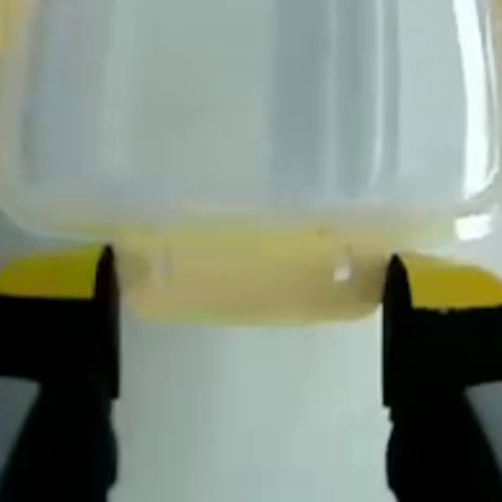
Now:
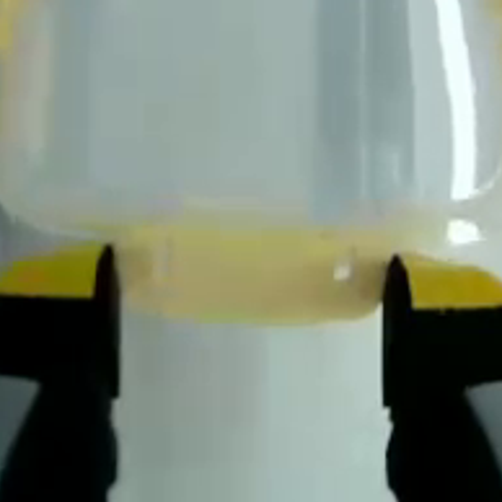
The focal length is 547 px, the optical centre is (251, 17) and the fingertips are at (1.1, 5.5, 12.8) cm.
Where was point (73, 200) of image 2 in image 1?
[71, 200]
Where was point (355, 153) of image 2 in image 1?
[353, 153]
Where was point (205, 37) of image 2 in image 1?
[200, 29]
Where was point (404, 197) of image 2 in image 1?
[402, 197]
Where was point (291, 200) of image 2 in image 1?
[288, 199]
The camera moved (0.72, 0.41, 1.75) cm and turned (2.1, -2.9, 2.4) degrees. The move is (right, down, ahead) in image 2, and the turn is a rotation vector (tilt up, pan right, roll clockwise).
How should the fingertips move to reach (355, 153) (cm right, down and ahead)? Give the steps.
Match in image 1: (353, 153)
Lens distortion: too large to triangulate
Estimated depth ≈ 19.2 cm
Right of the camera ≈ 3.8 cm
Down from the camera ≈ 5.0 cm
Offset = (right, down, depth) - fingertips = (3.8, 5.0, 19.2) - (1.1, 5.5, 12.8) = (2.7, -0.5, 6.4) cm
Would the fingertips close on that exact spot? no
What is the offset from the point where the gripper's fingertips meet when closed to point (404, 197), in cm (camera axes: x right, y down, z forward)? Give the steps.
Match in image 1: (402, 197)
Lens distortion: too large to triangulate
Estimated depth ≈ 18.5 cm
Right of the camera ≈ 5.5 cm
Down from the camera ≈ 6.5 cm
Offset = (right, down, depth) - fingertips = (5.5, 6.5, 18.5) - (1.1, 5.5, 12.8) = (4.4, 1.0, 5.7) cm
Would the fingertips close on that exact spot? no
